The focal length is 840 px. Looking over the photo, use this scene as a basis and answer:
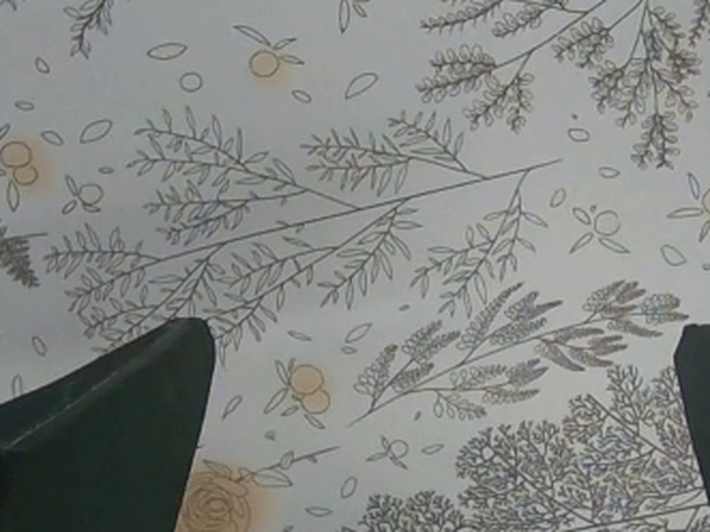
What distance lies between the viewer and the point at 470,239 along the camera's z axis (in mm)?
262

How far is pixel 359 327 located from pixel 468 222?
0.156 feet

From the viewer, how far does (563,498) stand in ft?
0.891

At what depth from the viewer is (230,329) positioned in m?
0.267

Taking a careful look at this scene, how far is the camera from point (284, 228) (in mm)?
263

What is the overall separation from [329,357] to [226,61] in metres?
0.096

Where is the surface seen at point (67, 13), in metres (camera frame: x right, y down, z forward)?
(-0.084, -0.075, 0.257)

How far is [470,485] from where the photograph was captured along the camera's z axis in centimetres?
27.2

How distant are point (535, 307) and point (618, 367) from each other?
34 mm

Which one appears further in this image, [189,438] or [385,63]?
[385,63]

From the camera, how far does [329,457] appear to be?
27.1 centimetres

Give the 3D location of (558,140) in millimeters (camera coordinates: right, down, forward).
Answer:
(64, -39, 258)

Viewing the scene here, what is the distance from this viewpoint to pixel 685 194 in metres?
0.259

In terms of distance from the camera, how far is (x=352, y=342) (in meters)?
0.267

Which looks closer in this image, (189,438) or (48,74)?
(189,438)

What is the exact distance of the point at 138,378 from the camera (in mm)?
121

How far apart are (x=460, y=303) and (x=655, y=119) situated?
85 millimetres

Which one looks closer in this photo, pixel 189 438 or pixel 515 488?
pixel 189 438

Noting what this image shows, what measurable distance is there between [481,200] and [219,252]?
82 mm

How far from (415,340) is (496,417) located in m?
0.037

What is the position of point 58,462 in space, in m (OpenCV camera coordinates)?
(-0.033, 0.022, 0.099)
